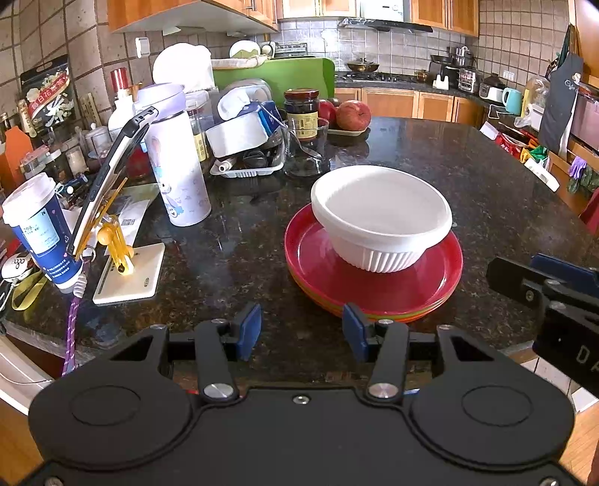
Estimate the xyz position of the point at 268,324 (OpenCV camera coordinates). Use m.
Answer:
(-0.030, 0.072, 0.244)

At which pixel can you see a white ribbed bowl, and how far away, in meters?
[382, 215], 0.269 meters

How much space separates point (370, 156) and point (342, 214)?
30.5 cm

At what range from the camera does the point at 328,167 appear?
0.467 m

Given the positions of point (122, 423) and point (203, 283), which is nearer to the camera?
point (122, 423)

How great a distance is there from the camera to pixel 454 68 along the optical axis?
2.173 metres

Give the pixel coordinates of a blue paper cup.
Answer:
(37,228)

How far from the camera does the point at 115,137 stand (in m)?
0.421

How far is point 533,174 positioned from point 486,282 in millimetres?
451

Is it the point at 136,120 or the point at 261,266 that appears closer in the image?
the point at 136,120

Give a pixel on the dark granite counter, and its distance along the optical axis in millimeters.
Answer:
(240, 254), 318 millimeters

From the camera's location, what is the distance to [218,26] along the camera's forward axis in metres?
1.153

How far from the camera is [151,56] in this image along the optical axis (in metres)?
0.806

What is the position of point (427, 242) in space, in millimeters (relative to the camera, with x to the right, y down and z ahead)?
(96, -2, 199)

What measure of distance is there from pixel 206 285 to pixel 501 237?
381mm

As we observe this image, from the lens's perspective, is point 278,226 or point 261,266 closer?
point 261,266

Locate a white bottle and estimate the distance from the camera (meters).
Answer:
(176, 168), 0.315 meters

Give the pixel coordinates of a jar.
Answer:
(301, 112)

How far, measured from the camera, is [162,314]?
0.253 meters

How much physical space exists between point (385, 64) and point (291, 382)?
3.337 meters

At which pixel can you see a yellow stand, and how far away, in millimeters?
(112,232), 248 millimeters

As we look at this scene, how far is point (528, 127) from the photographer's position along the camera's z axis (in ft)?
4.633

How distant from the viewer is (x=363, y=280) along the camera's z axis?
0.862 ft
